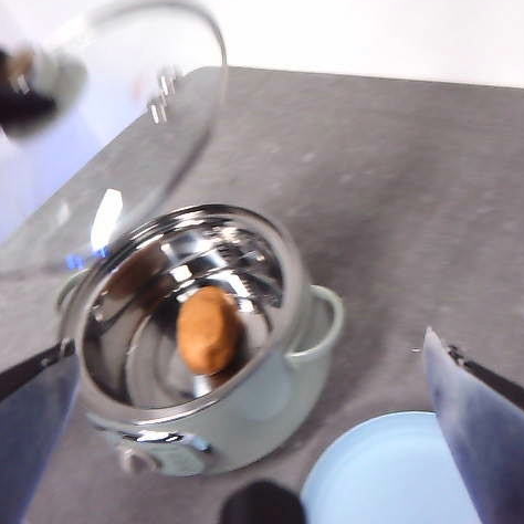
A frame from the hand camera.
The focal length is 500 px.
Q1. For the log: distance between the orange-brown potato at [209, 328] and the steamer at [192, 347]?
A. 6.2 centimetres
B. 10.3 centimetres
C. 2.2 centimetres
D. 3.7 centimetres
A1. C

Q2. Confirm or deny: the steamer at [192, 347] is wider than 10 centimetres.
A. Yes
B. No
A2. A

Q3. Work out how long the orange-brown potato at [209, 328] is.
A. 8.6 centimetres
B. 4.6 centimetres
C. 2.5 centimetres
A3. A

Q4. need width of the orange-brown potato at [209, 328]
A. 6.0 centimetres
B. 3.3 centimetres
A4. A

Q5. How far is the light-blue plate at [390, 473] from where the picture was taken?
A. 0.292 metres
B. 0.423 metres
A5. B

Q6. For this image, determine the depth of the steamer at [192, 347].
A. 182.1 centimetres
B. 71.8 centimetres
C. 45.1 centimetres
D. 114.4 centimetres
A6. C

